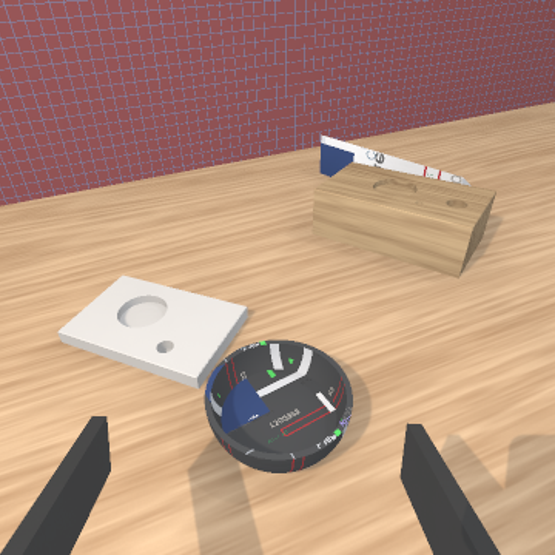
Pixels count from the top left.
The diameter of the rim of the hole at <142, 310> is 2.9 cm.
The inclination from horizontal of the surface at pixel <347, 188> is 1°.
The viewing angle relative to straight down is 54°.
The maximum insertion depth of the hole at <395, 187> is 0.4 cm.
